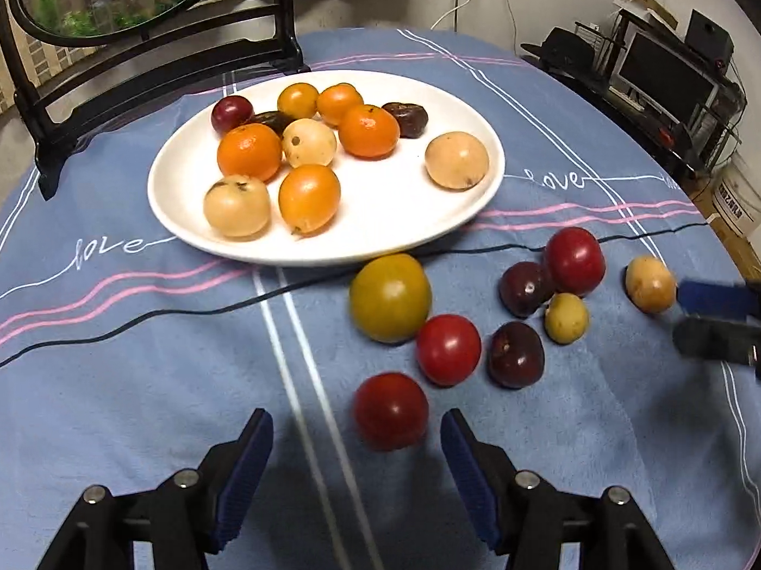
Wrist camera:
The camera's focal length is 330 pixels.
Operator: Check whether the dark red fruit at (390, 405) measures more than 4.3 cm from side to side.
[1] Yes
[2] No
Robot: [2] No
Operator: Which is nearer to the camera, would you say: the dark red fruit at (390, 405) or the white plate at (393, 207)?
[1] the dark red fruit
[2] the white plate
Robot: [1] the dark red fruit
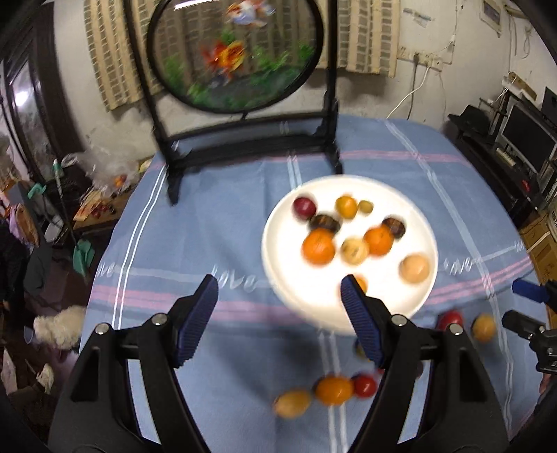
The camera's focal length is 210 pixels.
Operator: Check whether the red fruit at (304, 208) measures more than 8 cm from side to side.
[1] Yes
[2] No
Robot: [2] No
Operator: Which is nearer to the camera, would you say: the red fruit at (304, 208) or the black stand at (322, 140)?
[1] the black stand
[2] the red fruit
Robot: [2] the red fruit
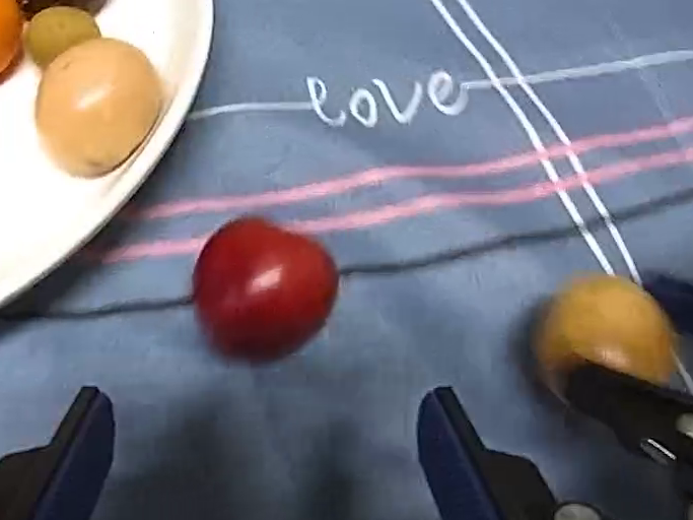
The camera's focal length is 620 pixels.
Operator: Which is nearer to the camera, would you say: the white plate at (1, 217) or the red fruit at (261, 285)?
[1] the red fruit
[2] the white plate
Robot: [1] the red fruit
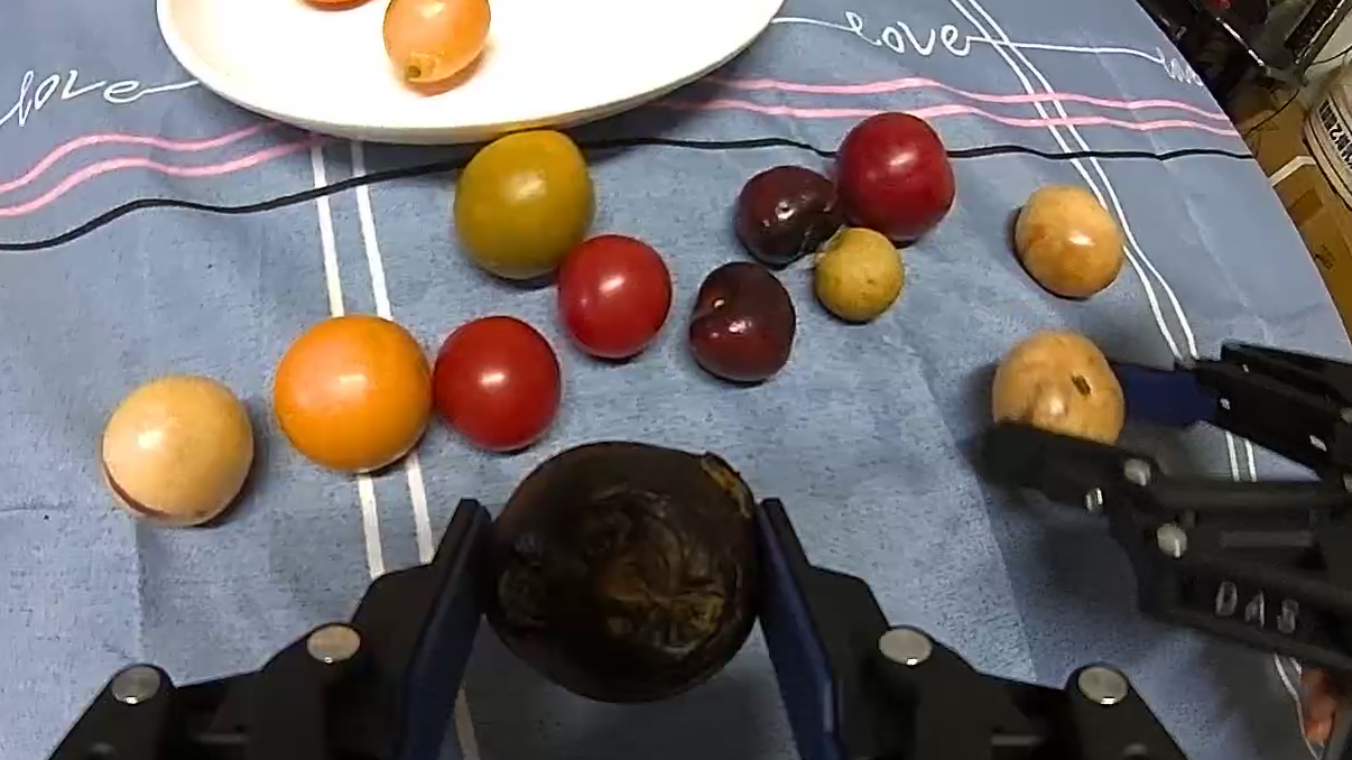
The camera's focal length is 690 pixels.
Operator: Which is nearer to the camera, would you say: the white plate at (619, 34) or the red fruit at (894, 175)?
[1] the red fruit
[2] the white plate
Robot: [1] the red fruit
